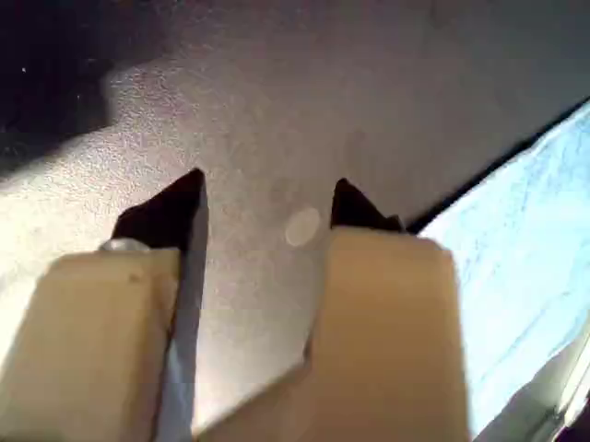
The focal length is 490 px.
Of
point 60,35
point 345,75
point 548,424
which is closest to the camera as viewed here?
point 60,35

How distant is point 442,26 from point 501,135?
0.311ft

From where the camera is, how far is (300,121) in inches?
8.48

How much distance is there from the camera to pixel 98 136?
0.175m

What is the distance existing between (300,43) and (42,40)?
9.6cm

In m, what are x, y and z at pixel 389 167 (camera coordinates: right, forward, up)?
(0.062, 0.257, 0.032)

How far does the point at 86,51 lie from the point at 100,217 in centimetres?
6.5

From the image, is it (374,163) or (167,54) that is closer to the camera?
(167,54)

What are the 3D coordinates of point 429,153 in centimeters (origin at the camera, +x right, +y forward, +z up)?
(8.7, 26.7, 4.1)

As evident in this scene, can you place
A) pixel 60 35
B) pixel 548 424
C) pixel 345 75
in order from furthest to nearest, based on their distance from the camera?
pixel 548 424 > pixel 345 75 > pixel 60 35

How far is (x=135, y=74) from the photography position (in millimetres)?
171

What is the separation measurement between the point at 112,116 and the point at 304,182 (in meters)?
0.096

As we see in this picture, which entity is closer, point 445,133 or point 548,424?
point 445,133

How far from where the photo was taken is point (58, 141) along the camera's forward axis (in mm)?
170

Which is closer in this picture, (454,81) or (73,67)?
(73,67)

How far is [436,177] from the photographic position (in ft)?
0.919

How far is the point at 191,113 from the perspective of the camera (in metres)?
0.189

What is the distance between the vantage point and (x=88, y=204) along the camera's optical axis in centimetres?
18.8

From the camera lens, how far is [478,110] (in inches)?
10.62

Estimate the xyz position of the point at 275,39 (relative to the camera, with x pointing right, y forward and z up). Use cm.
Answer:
(0.1, 19.0, 7.5)

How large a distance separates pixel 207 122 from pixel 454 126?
0.478ft

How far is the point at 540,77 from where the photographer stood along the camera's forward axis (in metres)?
0.281

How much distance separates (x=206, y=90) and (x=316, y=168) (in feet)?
0.231
